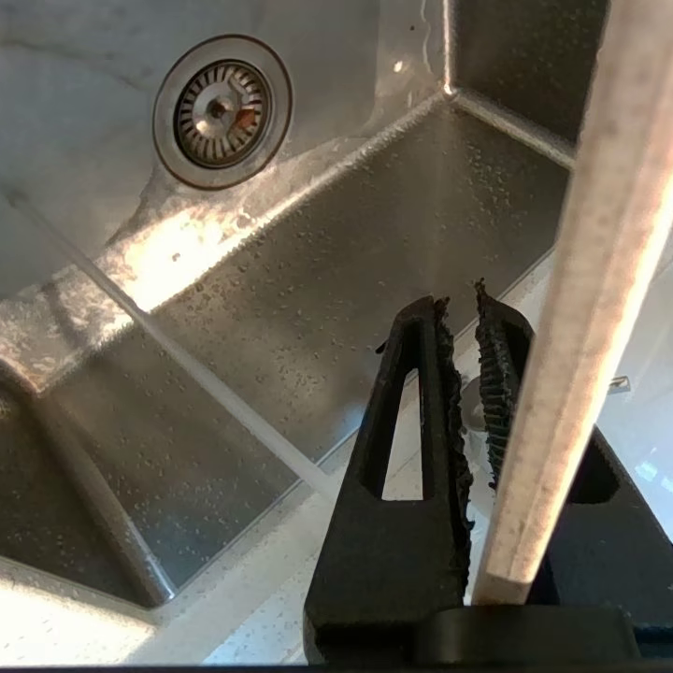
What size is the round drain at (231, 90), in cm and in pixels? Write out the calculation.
Real size ≈ 11.6 cm
Opposite edges: (190, 183), (254, 40)
Size in the image = sqrt((254 - 190)^2 + (183 - 40)^2) = 157 px
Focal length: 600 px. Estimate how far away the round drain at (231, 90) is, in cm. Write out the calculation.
Distance from the camera = focal length * real size / size in the image = 600 * 11.6 / 157 = 44.3 cm
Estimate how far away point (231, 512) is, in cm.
41.2
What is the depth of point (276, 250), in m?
0.525
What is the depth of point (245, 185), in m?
0.504
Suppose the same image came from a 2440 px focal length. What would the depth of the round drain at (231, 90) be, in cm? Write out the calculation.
Distance from the camera = focal length * real size / size in the image = 2440 * 11.6 / 157 = 180.3 cm
